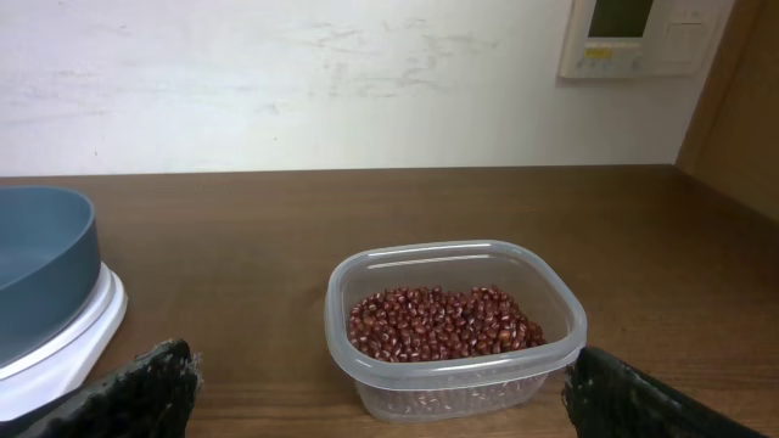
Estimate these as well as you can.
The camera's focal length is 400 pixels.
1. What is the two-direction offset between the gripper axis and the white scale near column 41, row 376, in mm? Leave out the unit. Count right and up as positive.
(-228, -131)
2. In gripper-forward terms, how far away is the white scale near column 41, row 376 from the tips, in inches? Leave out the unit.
4.7
